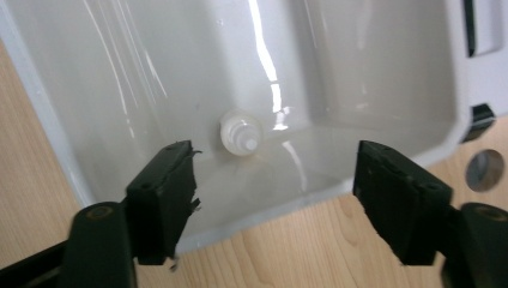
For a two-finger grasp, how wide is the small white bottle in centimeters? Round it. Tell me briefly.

About 4 cm across.

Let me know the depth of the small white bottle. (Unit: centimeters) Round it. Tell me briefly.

The depth is 23 cm.

